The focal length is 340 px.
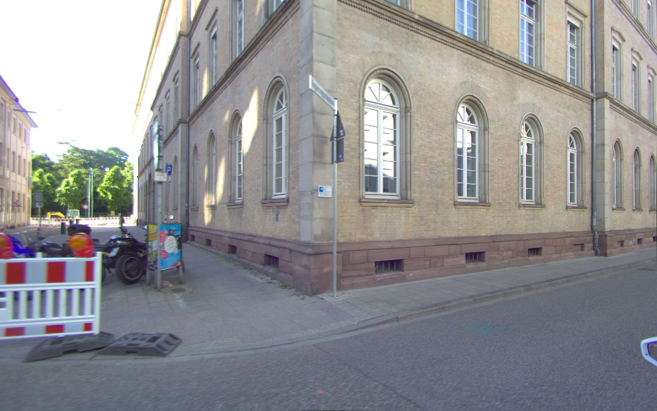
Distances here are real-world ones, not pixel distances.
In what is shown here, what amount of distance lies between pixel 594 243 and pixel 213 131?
14984 millimetres

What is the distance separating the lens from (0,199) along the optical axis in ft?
106

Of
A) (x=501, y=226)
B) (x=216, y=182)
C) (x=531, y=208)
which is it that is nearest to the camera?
(x=501, y=226)

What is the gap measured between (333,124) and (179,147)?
42.0 feet

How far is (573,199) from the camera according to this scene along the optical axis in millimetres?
12889

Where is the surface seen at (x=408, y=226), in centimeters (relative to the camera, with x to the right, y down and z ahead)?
(179, 41, 785)

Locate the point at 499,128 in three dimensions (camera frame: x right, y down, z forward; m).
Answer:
(4.94, -2.25, 9.91)

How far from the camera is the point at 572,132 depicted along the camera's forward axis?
12696mm

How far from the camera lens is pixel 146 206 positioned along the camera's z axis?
1199 inches

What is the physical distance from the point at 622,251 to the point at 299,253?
13817 mm

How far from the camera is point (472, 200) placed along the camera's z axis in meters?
9.07

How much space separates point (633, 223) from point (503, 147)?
36.5 ft

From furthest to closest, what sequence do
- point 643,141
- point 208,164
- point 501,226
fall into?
point 643,141, point 208,164, point 501,226

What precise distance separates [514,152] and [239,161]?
27.6 ft

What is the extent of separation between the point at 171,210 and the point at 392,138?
15024mm

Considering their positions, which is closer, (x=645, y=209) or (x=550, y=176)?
(x=550, y=176)

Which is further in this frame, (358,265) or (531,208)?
(531,208)

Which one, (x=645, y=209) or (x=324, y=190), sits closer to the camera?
(x=324, y=190)

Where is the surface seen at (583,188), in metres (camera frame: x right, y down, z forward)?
(9.65, -0.70, 12.89)

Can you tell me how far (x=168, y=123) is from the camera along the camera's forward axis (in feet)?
64.6

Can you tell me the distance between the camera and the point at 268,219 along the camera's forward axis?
26.9ft

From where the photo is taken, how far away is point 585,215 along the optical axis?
1305 cm

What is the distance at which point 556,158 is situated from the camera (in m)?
11.7
